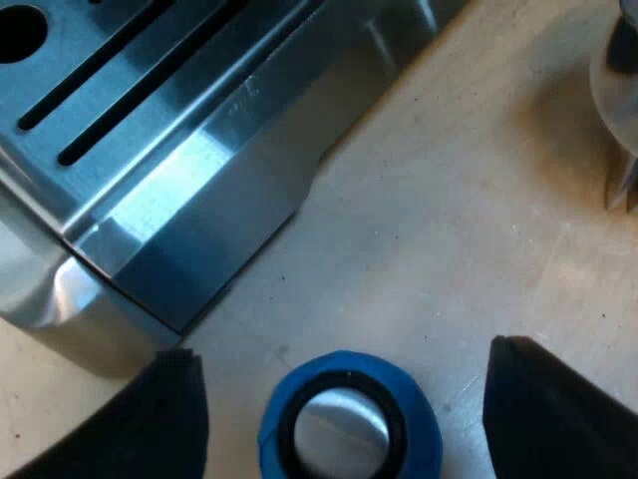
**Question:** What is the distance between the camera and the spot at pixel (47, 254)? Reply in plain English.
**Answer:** The distance from the camera to the spot at pixel (47, 254) is 141 mm.

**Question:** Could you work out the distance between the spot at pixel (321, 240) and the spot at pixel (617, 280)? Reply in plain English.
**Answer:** The spot at pixel (617, 280) lies at a distance from the spot at pixel (321, 240) of about 94 mm.

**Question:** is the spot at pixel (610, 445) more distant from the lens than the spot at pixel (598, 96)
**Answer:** nope

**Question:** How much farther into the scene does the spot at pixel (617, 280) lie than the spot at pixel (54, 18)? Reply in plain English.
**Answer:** The range offset of the spot at pixel (617, 280) beyond the spot at pixel (54, 18) is 27 mm.

